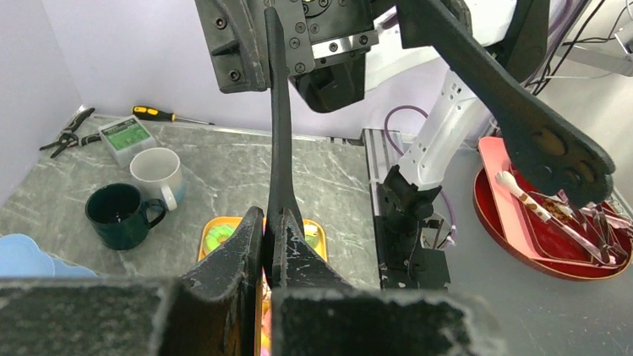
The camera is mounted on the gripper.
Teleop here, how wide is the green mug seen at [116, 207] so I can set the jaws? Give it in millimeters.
113 millimeters
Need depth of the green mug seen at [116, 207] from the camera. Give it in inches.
25.4 inches
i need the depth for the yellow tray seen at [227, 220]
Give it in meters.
0.691 meters
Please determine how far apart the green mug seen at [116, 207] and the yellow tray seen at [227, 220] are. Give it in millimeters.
199 millimeters
